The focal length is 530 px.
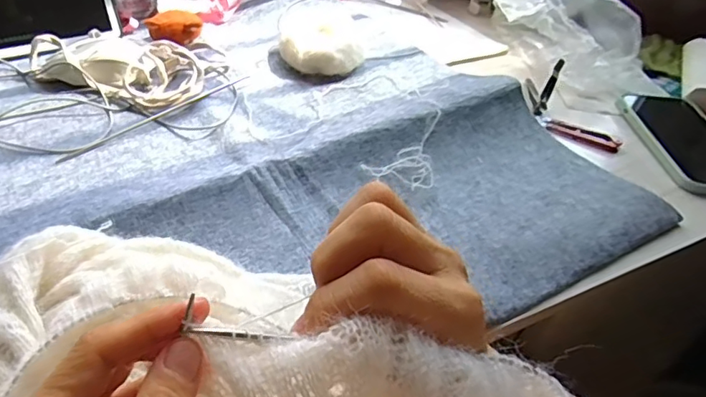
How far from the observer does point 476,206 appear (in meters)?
0.484

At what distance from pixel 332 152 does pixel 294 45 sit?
0.650 feet

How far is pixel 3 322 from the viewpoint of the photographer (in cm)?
26.2

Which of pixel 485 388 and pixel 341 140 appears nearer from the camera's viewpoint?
pixel 485 388

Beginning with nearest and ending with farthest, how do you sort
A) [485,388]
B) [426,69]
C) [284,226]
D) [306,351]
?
[306,351] → [485,388] → [284,226] → [426,69]

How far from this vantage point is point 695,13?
88.4 cm

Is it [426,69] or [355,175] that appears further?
[426,69]

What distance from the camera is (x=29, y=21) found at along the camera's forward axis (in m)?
0.569

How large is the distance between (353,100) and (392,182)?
0.473 ft

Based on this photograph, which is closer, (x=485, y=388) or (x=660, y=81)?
(x=485, y=388)

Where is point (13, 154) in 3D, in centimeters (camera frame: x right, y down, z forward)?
(-30.9, -4.0, 43.5)

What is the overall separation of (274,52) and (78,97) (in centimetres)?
23.7

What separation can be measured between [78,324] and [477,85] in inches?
18.07

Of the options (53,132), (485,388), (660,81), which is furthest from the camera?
(660,81)

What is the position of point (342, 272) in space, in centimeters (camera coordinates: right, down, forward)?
(-0.5, 2.7, 20.0)

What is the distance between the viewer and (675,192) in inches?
21.80

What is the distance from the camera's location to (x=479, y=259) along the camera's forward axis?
0.431 meters

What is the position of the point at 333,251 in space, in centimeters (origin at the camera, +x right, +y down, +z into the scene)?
(-0.8, 2.0, 20.1)

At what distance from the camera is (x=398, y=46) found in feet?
2.294

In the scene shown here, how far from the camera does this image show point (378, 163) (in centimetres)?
49.0

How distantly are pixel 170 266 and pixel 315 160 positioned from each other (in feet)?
0.658

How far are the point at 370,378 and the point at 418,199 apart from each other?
0.301 metres

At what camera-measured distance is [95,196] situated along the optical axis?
39.7 centimetres
